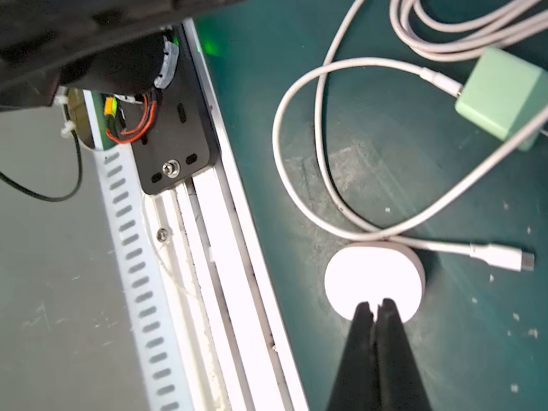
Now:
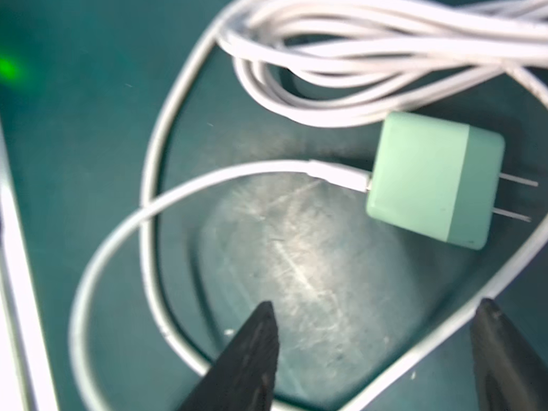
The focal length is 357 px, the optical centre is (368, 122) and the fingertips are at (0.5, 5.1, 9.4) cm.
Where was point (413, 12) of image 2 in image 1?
out of view
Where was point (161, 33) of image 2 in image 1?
[324, 6]
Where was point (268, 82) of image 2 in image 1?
[404, 22]
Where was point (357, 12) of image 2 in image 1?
out of view
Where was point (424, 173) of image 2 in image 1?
[499, 90]
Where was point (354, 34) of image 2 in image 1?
out of view
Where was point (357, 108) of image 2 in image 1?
[463, 44]
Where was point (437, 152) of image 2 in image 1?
[512, 77]
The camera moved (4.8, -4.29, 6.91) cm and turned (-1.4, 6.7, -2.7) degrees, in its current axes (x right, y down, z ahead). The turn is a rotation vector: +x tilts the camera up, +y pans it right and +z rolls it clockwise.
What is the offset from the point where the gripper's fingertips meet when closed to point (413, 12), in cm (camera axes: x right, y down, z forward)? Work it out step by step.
In image 1: out of view, so can't triangulate
Depth ~ 12.9 cm
Right of the camera ~ 1.6 cm
Down from the camera ~ -3.7 cm
Offset = (right, down, depth) - fingertips = (1.6, -3.7, 12.9) - (0.5, 5.1, 9.4) = (1.1, -8.8, 3.5) cm
Between the fingers? no
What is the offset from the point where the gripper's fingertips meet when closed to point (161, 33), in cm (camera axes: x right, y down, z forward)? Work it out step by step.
In image 1: (324, 6)
Lens distortion: small
With the camera's turn undone = (324, 6) rotated by (1.4, -6.7, 2.7) degrees = (286, -9)
Disparity in x = 286 - 161 = 125 px
Pixels from centre = 286 - 368 = -82 px
Depth = (focal length * move right - pixels from centre * move ahead) / disparity = (357 * 4.8 - (-82) * 6.91) / 125 = (1713.6 - (-566.62)) / 125 = 2280.22 / 125 = 18.2 cm
Right of the camera ~ -10.6 cm
Down from the camera ~ -4.3 cm
Offset = (right, down, depth) - fingertips = (-10.6, -4.3, 18.2) - (0.5, 5.1, 9.4) = (-11.1, -9.4, 8.8) cm
Between the fingers? no
